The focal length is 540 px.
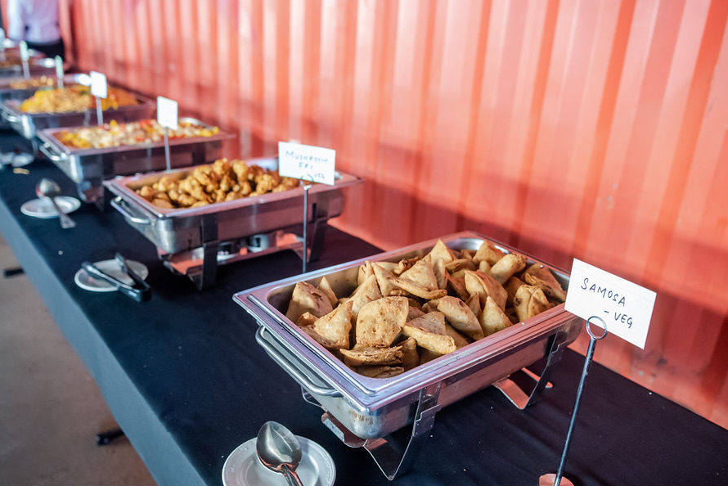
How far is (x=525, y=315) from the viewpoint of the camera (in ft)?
3.18

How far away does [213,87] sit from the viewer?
2824 millimetres

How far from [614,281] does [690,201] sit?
65 centimetres

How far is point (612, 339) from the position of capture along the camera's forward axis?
57.8 inches

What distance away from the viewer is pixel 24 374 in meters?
1.99

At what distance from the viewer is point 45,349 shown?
214cm

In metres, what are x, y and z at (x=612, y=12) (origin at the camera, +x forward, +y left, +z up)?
(1.27, -0.56, 0.52)

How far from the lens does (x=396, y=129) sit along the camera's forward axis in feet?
6.10

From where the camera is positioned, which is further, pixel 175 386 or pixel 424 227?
pixel 424 227

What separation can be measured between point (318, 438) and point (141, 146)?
1.44 m

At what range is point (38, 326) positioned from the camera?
2.29 metres

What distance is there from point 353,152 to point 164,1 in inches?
69.2

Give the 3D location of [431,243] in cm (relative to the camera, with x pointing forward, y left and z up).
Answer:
(123, -15, 0)

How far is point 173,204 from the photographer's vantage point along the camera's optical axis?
139 cm

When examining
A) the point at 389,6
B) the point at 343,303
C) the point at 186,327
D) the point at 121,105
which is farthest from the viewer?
the point at 121,105

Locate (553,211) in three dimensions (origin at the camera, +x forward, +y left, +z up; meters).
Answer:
(1.48, -0.51, 0.08)

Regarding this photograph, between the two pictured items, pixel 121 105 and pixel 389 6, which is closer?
pixel 389 6

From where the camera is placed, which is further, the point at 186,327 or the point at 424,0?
the point at 424,0

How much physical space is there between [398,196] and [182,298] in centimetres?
87

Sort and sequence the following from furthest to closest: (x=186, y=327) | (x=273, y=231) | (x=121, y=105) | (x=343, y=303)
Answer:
(x=121, y=105) > (x=273, y=231) > (x=186, y=327) > (x=343, y=303)

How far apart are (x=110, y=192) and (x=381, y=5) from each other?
1138 mm

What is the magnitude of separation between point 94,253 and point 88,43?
3408 millimetres

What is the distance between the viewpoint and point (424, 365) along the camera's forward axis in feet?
2.54
